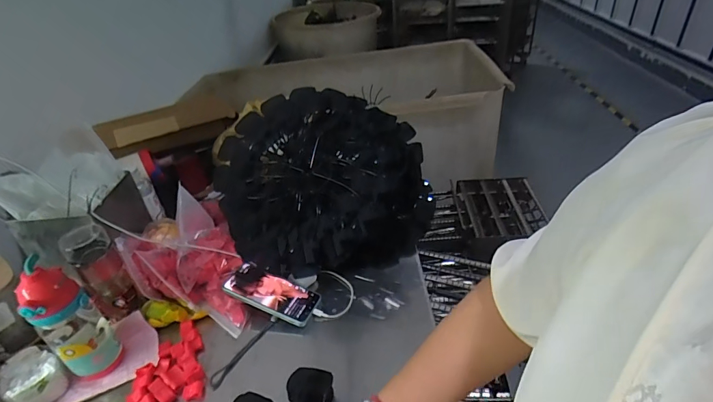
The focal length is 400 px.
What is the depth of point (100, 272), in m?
0.639
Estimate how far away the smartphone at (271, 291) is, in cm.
70.4
